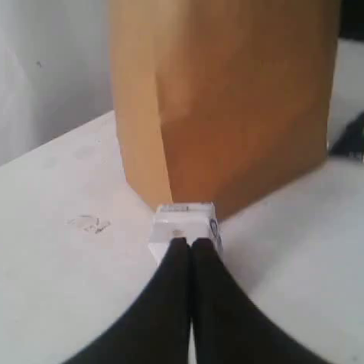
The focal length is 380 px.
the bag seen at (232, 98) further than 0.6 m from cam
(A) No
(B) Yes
(A)
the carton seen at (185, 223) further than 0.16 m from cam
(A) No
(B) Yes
(B)
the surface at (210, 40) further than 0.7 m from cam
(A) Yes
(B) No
(B)
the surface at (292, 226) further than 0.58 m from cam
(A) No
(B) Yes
(A)
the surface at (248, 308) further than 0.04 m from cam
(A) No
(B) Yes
(B)
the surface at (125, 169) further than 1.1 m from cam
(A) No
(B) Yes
(A)
